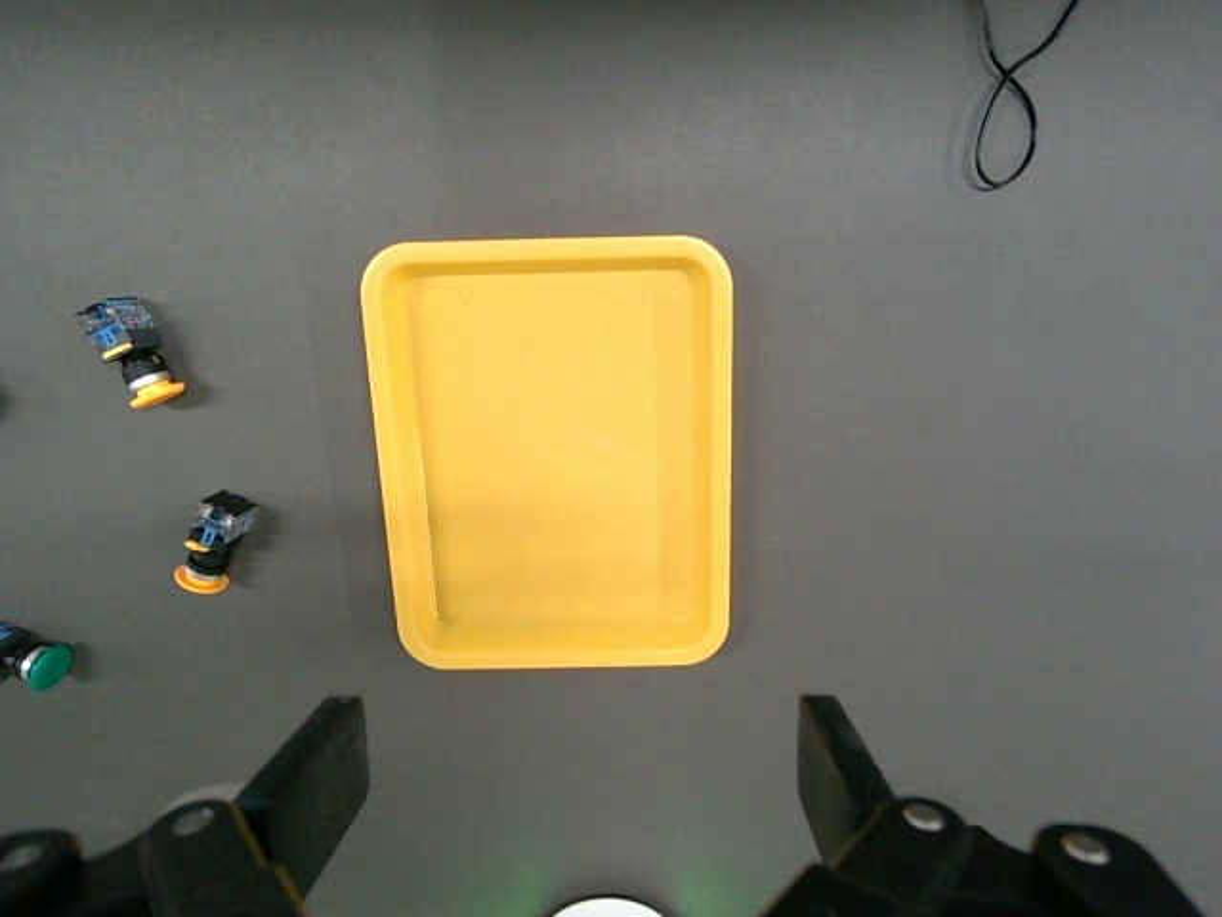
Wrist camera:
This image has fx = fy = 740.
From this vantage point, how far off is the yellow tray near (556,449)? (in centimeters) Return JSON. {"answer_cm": 58.1}
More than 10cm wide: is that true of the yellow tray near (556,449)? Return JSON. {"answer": true}
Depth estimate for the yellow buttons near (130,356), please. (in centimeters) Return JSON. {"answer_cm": 54.3}
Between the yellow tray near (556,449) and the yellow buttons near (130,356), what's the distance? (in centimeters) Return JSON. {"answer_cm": 32.3}
